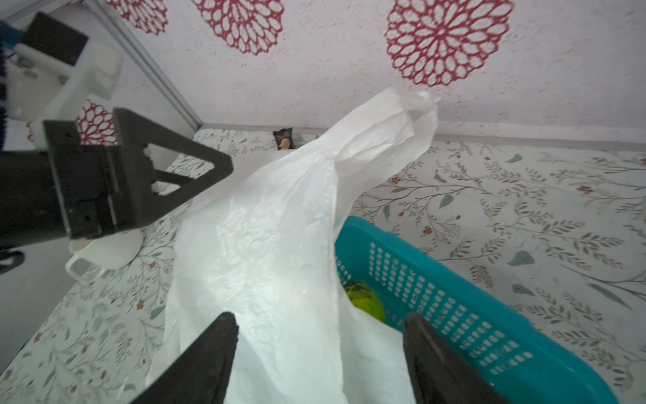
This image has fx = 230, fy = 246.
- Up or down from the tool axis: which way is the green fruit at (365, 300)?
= down
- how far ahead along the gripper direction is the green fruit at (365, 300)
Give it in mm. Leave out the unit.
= 132
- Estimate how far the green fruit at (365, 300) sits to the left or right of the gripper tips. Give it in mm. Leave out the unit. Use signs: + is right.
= 54
